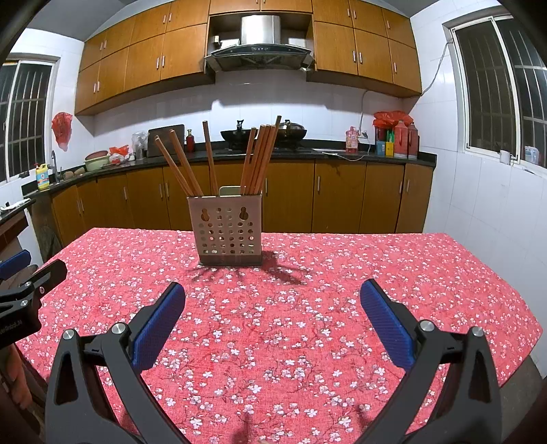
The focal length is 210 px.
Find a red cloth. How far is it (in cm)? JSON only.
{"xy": [274, 352], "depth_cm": 22.4}
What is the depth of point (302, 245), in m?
0.484
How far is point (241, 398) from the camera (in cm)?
16.1
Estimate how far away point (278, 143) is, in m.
1.647
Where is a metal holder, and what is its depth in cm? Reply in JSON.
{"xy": [226, 224], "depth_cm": 36.9}
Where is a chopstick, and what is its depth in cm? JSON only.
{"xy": [196, 190], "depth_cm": 33.7}
